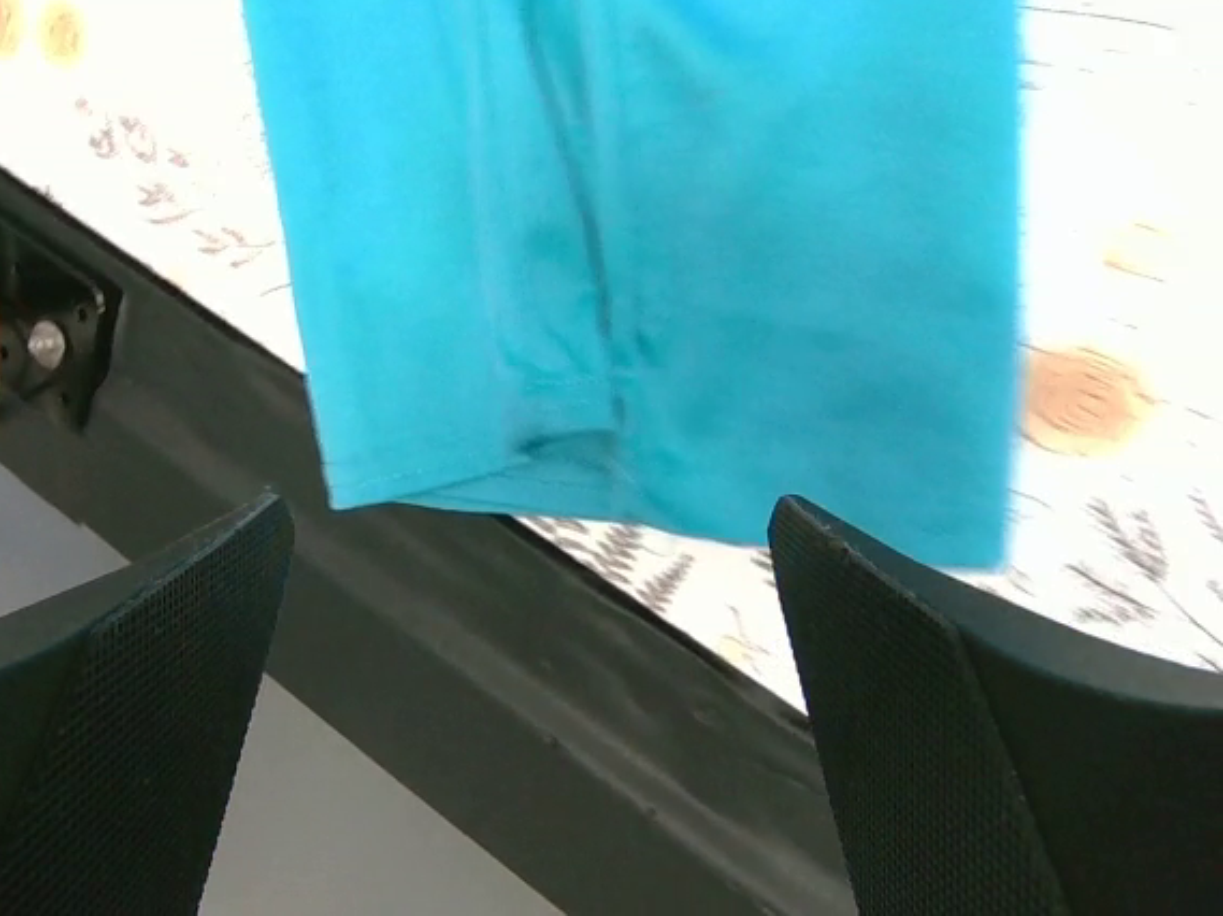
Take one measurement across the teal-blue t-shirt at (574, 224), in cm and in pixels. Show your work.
True size ≈ 21.6 cm
Edges: (284, 224), (1015, 224)
Apparent size = 1015 - 284 = 731 px
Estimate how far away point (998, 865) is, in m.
0.076
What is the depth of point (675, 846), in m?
0.275
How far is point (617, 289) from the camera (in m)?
0.236
